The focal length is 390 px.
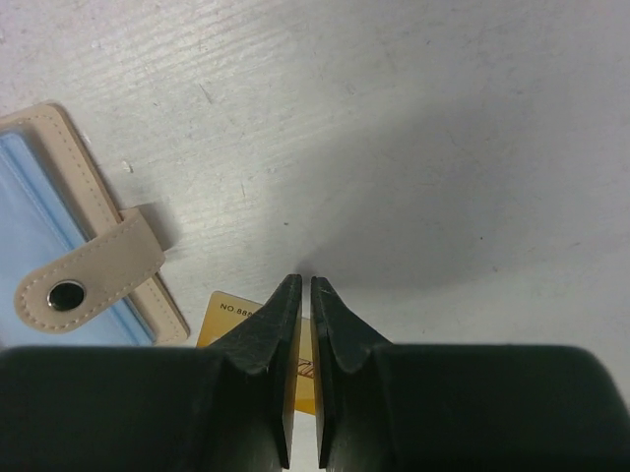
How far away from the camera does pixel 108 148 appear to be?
0.434 ft

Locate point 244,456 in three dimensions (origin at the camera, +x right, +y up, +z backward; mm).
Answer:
(-10, -31, -54)

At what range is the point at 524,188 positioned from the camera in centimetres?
13.4

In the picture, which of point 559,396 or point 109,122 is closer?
point 559,396

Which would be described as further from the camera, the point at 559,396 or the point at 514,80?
the point at 514,80

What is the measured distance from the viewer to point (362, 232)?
0.144 meters

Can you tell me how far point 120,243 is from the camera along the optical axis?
12.5cm

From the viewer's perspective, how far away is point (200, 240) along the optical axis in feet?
0.483

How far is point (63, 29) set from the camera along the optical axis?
0.116 m

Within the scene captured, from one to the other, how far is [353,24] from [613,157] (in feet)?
0.318

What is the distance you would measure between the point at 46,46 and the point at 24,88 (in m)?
0.016

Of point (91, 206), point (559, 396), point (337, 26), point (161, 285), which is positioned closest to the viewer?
point (559, 396)

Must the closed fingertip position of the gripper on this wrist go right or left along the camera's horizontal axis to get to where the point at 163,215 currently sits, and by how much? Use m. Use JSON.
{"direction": "left", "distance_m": 0.052}

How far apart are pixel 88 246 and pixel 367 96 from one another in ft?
0.322

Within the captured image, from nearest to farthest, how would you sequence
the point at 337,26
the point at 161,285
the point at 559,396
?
the point at 559,396 → the point at 337,26 → the point at 161,285

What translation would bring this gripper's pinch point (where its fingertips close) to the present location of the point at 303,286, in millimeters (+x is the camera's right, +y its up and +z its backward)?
(-1, -2, -5)

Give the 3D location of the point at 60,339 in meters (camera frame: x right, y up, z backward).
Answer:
(-0.105, -0.044, -0.159)

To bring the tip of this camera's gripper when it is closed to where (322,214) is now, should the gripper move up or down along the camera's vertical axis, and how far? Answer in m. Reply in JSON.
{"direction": "up", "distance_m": 0.026}

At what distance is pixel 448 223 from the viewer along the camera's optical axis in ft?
0.462

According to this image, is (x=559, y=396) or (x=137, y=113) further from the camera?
(x=137, y=113)

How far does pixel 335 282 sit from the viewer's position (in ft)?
0.504

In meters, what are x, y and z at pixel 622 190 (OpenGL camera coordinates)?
(0.108, 0.015, -0.133)

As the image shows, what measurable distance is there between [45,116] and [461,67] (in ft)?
0.441

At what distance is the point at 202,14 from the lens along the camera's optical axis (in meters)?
0.113

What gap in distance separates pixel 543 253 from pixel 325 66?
0.346ft

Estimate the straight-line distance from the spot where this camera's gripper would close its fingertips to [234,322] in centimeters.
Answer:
3.7
